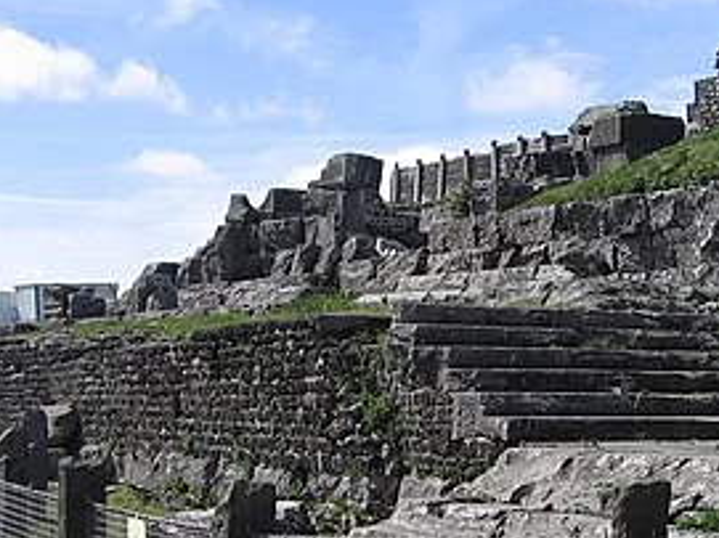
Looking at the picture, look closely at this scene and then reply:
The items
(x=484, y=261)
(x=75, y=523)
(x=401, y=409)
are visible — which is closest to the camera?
(x=75, y=523)

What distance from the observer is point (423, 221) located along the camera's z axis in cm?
2838

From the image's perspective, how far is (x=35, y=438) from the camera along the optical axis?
20.7m

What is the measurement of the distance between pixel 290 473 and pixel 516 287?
4.59 meters

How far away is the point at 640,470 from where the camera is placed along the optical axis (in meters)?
11.2

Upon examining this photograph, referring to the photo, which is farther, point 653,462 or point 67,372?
point 67,372

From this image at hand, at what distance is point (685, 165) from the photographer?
67.7 ft

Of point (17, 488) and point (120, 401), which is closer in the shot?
point (17, 488)

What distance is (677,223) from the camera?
19668 mm

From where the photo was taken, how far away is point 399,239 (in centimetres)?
2875

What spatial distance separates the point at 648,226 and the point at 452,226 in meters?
4.02

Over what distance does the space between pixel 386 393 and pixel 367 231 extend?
13307 mm

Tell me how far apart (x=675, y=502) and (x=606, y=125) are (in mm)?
14623

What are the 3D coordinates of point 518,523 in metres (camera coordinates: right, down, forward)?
(1.07, 1.72, 11.16)

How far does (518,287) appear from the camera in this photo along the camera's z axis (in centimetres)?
1990

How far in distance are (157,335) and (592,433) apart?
9.90m

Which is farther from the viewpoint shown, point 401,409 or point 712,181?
point 712,181

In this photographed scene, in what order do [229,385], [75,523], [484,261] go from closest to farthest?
[75,523]
[229,385]
[484,261]

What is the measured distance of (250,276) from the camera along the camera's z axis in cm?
2956

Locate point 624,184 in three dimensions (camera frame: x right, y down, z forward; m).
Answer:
(3.40, -1.09, 21.13)

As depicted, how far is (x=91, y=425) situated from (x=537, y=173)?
25.9 feet

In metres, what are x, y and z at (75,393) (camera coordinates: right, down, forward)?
(-4.08, 1.81, 24.59)

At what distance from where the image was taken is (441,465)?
45.7 feet
